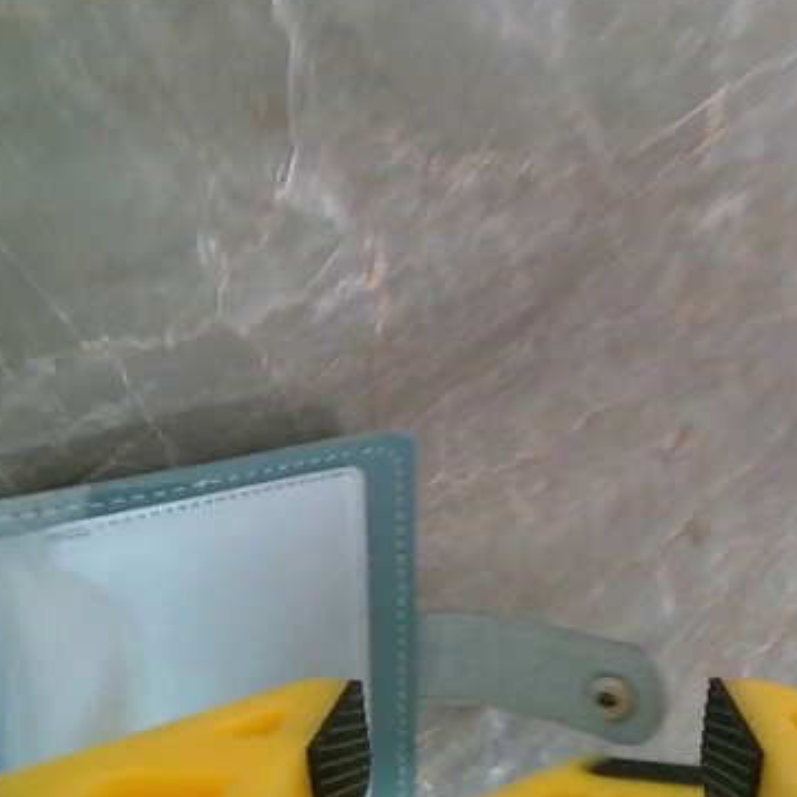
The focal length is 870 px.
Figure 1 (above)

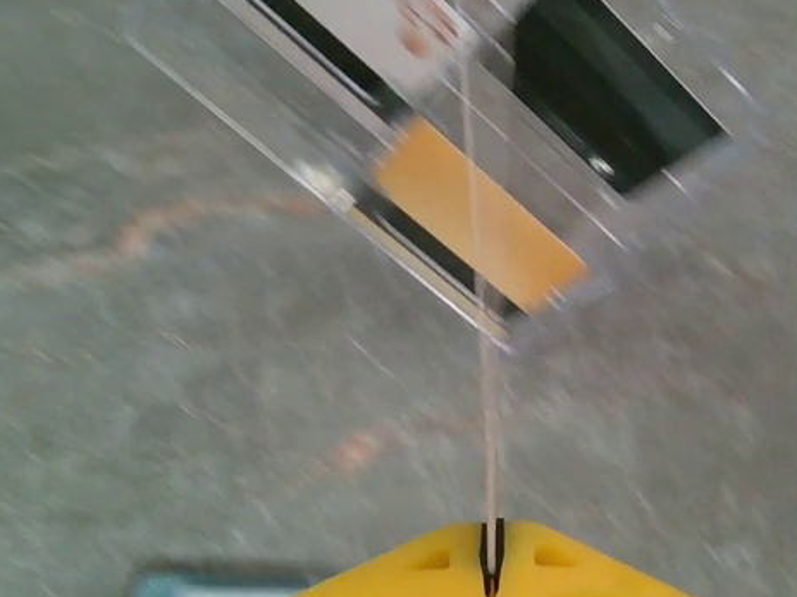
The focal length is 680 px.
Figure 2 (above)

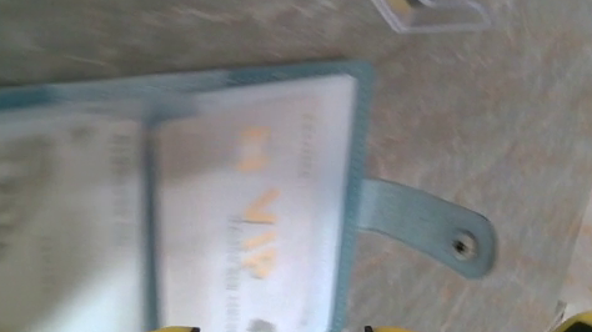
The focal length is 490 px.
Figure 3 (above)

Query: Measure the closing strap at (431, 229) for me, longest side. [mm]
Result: approximately 50 mm
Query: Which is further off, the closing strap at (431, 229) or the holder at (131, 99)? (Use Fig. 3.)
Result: the closing strap
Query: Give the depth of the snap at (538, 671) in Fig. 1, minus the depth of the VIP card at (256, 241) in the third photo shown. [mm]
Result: 49 mm
